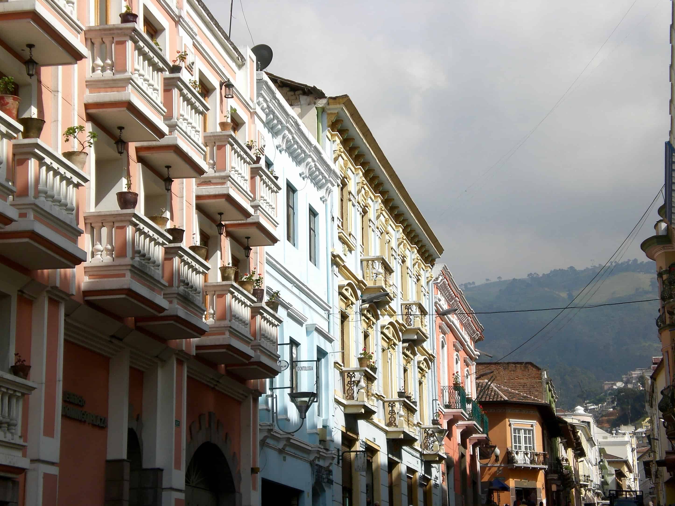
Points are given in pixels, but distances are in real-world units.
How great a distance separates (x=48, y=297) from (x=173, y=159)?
4362 mm

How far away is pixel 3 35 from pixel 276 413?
12.5 meters

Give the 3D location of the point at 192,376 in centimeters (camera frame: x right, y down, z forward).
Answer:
(-264, 226, 1854)

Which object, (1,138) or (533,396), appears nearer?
(1,138)

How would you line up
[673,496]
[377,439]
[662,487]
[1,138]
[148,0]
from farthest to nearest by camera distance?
[662,487] → [673,496] → [377,439] → [148,0] → [1,138]

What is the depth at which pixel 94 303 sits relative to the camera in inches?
567

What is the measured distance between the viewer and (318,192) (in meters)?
28.4

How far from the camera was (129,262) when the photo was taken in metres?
14.4

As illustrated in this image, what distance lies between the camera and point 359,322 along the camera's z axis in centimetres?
3159

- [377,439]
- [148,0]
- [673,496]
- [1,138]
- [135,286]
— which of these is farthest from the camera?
[673,496]

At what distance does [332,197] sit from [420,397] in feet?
45.6

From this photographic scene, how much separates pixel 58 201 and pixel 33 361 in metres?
2.06

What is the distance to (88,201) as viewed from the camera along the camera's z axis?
48.8ft

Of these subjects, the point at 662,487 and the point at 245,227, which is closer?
the point at 245,227

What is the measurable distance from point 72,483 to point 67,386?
1327mm

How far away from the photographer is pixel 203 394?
62.8 ft

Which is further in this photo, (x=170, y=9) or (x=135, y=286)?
(x=170, y=9)

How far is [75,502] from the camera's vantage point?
45.8 ft

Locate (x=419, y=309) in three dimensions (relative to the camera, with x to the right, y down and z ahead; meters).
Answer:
(3.24, 2.24, 40.15)

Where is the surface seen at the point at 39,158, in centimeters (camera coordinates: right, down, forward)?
(-355, -112, 1213)

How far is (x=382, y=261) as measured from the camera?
3287 centimetres

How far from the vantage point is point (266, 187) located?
70.8 ft

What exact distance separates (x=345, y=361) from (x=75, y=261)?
17912 mm
